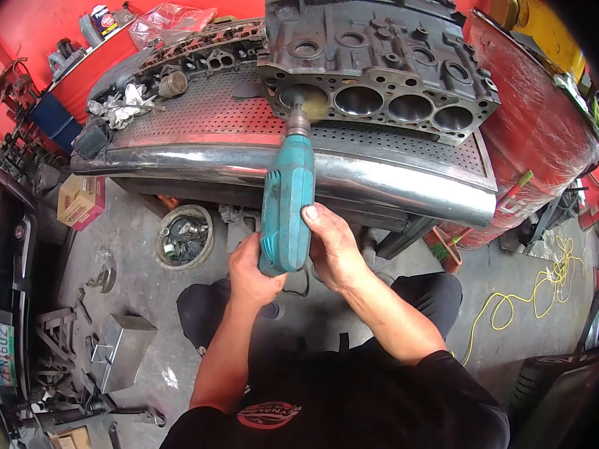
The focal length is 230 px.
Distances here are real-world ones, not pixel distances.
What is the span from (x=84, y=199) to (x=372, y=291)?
1539 millimetres

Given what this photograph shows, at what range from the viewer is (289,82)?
0.27m

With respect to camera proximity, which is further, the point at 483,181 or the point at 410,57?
the point at 483,181

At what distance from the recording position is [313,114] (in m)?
0.33

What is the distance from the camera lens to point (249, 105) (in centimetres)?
44.6

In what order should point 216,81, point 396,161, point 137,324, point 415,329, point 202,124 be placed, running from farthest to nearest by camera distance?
point 137,324 > point 216,81 > point 202,124 > point 396,161 > point 415,329

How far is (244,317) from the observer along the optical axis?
0.32 m

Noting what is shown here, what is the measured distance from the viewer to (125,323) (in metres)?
0.68

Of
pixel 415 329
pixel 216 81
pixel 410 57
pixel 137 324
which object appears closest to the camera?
pixel 410 57

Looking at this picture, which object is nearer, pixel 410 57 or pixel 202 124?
pixel 410 57

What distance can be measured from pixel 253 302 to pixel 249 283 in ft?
0.11

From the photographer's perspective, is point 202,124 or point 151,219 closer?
point 202,124

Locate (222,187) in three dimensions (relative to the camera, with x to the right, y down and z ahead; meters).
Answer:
(-0.224, -0.111, 0.647)

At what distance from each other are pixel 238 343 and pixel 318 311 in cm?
61.2

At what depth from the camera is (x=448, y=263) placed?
84.1cm

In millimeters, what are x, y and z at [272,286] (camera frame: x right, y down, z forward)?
(-36, 85, 308)

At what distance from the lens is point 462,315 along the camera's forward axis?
77.7 cm

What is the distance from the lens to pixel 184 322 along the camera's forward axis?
41.0 centimetres

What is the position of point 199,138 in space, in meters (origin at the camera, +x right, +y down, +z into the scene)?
(-0.191, -0.170, 0.395)

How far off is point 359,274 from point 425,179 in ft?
0.67

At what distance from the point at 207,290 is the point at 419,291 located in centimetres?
48.3

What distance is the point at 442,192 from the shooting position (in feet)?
1.12

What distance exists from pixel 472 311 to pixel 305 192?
1031mm
